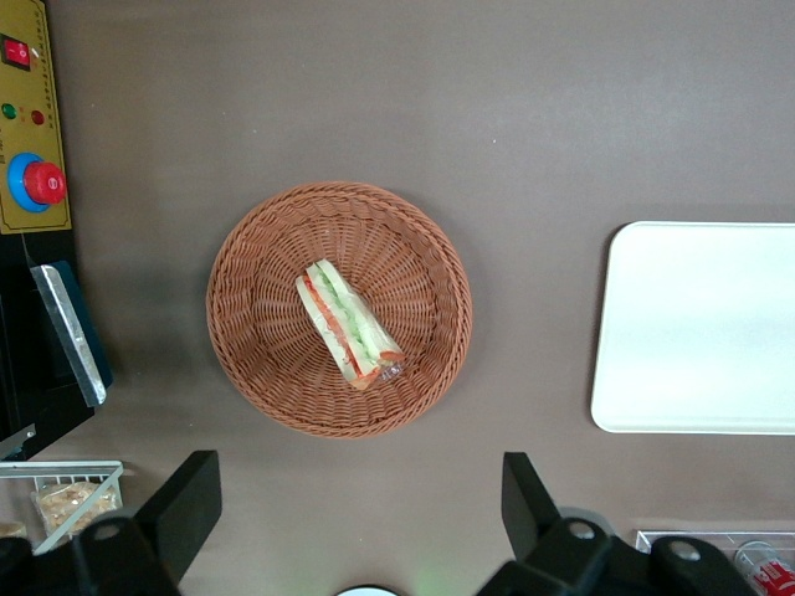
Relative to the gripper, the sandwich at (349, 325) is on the left.
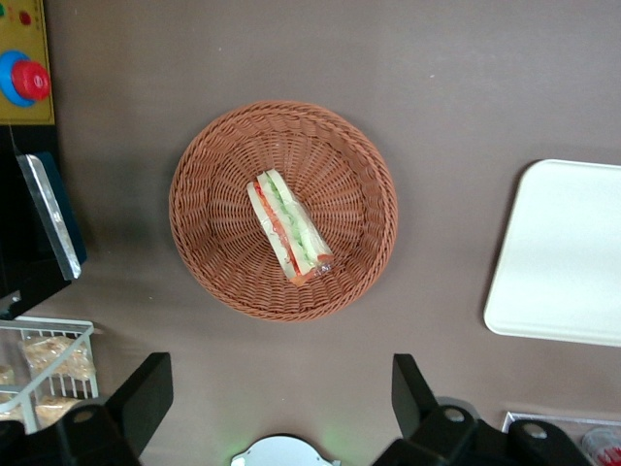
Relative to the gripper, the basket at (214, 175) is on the left.
